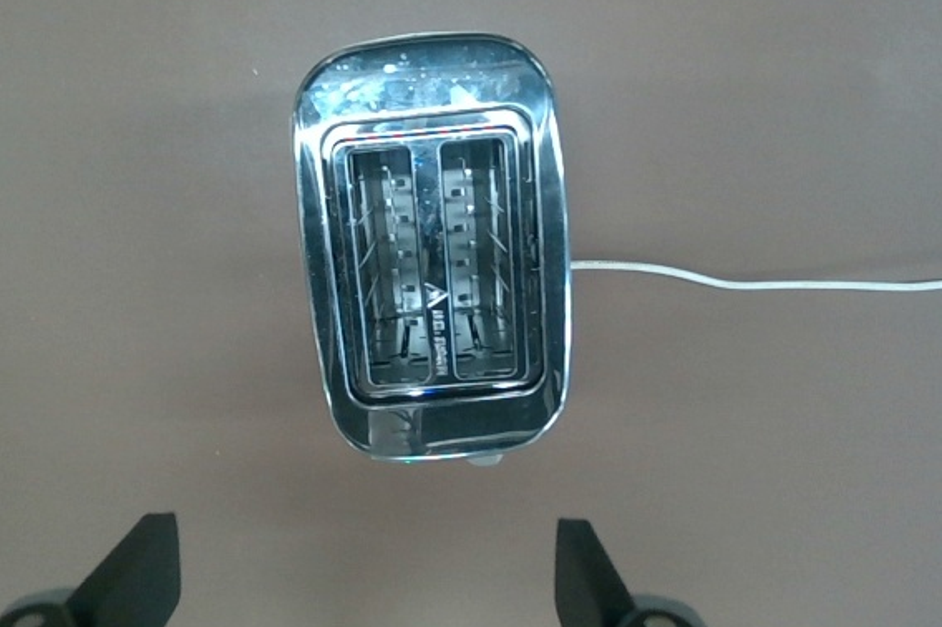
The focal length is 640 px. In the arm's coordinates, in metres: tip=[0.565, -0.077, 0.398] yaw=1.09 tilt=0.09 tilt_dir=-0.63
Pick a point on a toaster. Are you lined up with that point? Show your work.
Toaster: pixel (428, 289)
Spot straight below the gripper: (398, 320)
Error right in the picture ≈ 0.018 m
Error up in the picture ≈ 0.020 m
Picture right, in the arm's axes = (cos(yaw), sin(yaw)) = (cos(1.09), sin(1.09)) = (0.462, 0.887)
Picture up, in the arm's axes = (-sin(yaw), cos(yaw)) = (-0.887, 0.462)
Move = error right × picture right + error up × picture up = 0.018 × (0.462, 0.887) + 0.020 × (-0.887, 0.462) = (-0.009, 0.025) m
Goal = tip + move = (0.565, -0.077) + (-0.009, 0.025) = (0.556, -0.052) m
Distance to move = √((-0.009)² + 0.025²) = 0.027 m
Lined up (within 0.02 m)? 0.027 ≥ 0.02, so no
